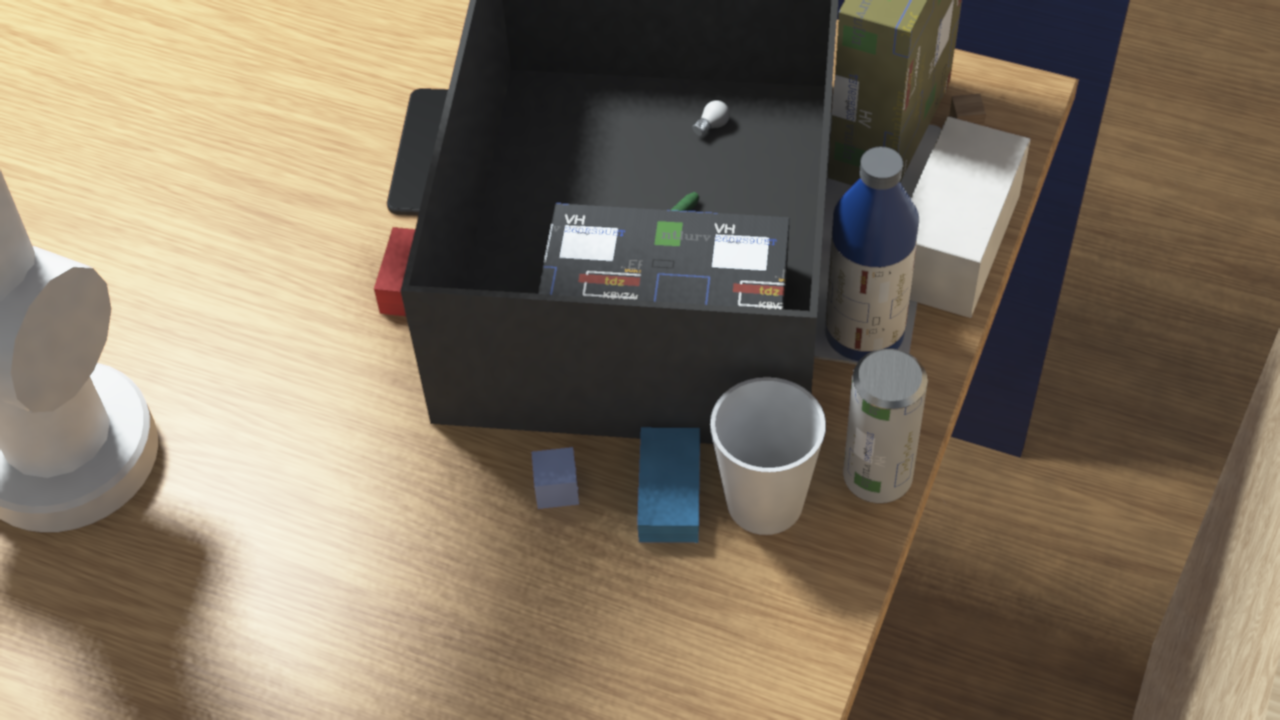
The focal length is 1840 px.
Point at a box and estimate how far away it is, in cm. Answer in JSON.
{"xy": [888, 78], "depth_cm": 147.6}
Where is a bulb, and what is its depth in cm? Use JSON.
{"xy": [712, 117], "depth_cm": 162.3}
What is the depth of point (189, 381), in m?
1.50
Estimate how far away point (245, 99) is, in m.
1.69
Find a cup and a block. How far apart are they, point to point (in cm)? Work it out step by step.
Cup: pixel (767, 439), depth ~ 139.4 cm
Block: pixel (669, 485), depth ~ 139.2 cm
Offset in the image plane ~ 8.2 cm
Depth offset = 139.4 - 139.2 = 0.2 cm
Distance = sqrt(offset in the image plane**2 + depth offset**2) = sqrt(8.2**2 + 0.2**2) = 8.2 cm
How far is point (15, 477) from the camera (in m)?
1.41
